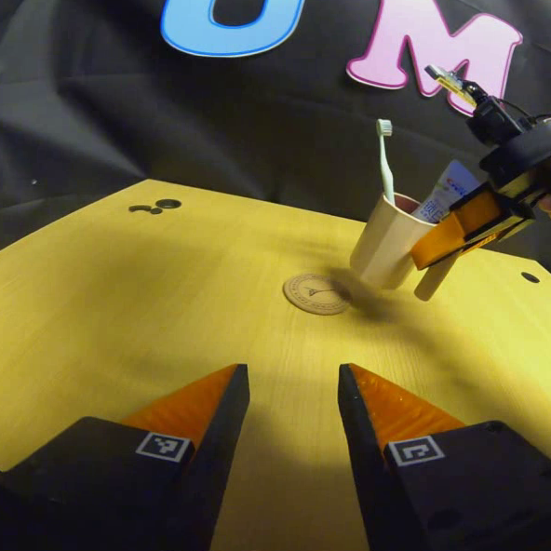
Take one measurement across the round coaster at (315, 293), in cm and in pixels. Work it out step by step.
True size ≈ 9.1 cm
Edges: (283, 285), (349, 302)
Apparent size = √((349 − 283)² + (302 − 285)²) = 68 px
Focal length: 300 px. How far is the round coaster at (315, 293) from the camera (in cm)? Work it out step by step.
Depth = focal length × true size / apparent size = 300 × 9.1 / 68 = 40.1 cm
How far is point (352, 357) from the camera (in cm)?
28.1
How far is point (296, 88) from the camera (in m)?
0.498
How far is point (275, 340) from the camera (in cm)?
28.6
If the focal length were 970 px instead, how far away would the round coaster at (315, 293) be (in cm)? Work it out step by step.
Depth = focal length × true size / apparent size = 970 × 9.1 / 68 = 129.8 cm
